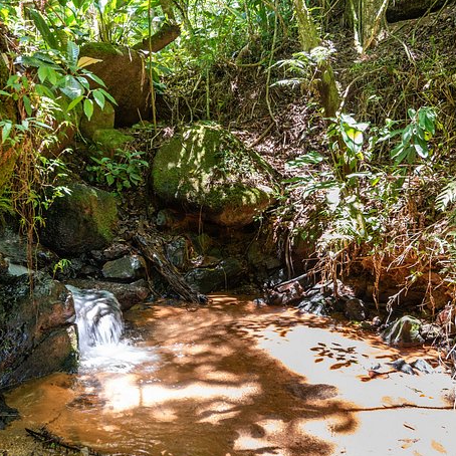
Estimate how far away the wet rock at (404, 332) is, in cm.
358.9
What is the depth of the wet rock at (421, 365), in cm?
310.7
